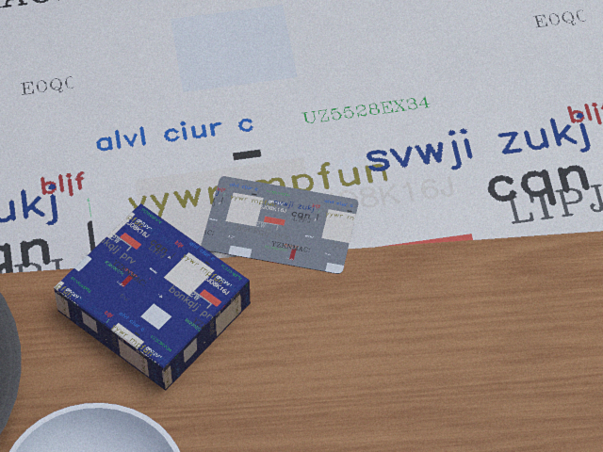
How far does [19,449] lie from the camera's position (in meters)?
1.197

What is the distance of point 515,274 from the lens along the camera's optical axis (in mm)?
1297

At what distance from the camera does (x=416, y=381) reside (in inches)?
49.50

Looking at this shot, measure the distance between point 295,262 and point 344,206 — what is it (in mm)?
49

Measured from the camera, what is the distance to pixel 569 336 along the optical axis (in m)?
1.274

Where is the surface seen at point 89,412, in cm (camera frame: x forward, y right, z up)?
(121.1, -11.7, -10.3)

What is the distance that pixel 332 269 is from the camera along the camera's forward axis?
1297 mm

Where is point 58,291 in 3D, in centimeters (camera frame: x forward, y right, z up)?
(125.9, -13.9, -3.7)

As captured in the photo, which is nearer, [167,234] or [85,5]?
[167,234]

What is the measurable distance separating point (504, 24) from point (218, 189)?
0.724 ft

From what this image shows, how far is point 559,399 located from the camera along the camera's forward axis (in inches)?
49.26

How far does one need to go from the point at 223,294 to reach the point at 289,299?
0.159 feet

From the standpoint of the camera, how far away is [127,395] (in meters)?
1.252

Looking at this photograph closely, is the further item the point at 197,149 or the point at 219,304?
the point at 197,149

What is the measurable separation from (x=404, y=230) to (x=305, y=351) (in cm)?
10.3

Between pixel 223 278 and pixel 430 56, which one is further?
pixel 430 56

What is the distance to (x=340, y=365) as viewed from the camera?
126.3cm

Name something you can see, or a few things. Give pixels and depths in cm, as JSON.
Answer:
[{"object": "card", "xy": [280, 224], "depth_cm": 131.5}]
